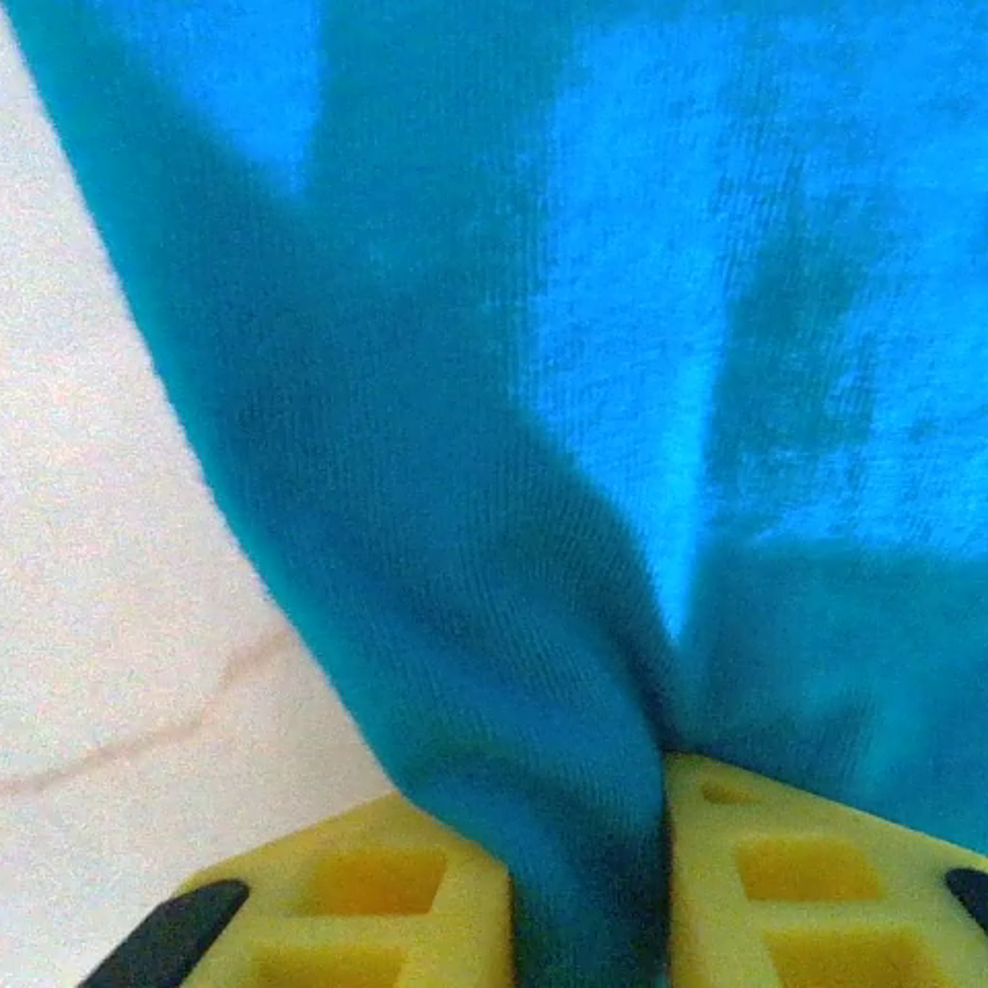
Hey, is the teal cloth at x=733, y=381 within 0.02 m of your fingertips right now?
no
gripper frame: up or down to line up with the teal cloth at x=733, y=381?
up
